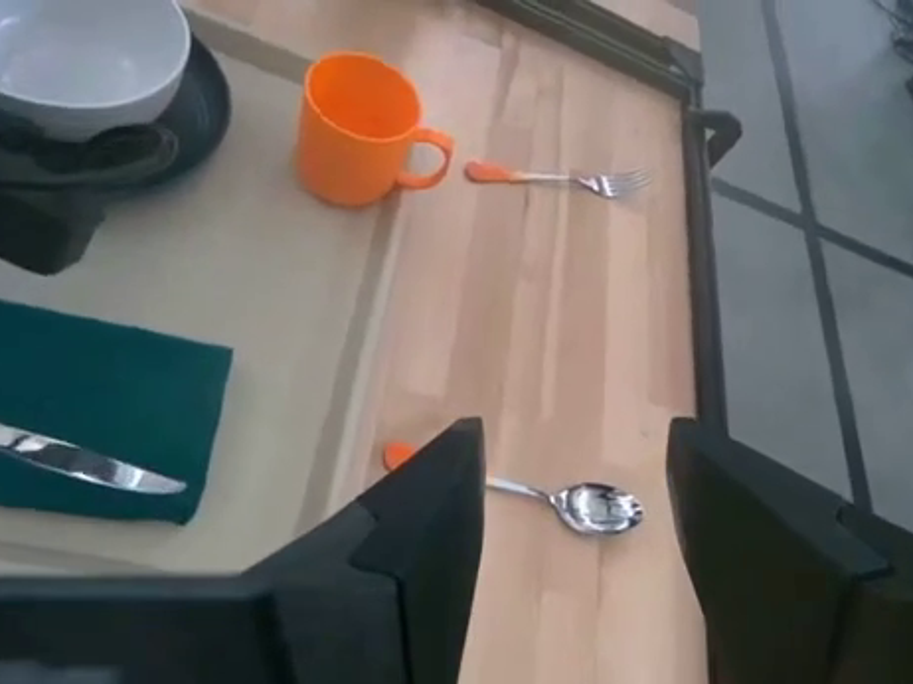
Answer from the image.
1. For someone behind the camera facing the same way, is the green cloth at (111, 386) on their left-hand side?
yes
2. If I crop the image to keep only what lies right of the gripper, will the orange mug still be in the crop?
no
